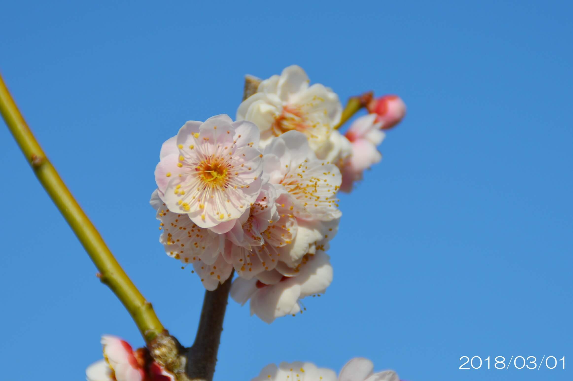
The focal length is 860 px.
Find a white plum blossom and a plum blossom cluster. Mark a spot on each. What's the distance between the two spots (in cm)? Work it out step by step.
White plum blossom: at (211, 171), depth: about 21.1 cm
Plum blossom cluster: at (265, 189), depth: about 20.1 cm
Difference in the image plane: about 1.4 cm
Depth difference = 21.1 - 20.1 = 1.0 cm
Straight-line distance = sqrt(difference in the image plane^2 + depth difference^2) = sqrt(1.4^2 + 1.0^2) = 1.7 cm
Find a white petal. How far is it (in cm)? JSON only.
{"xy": [275, 301], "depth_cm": 21.6}
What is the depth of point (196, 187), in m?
0.206
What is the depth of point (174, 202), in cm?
19.8
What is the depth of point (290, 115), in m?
0.261
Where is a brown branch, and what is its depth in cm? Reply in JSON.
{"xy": [208, 334], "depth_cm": 20.4}
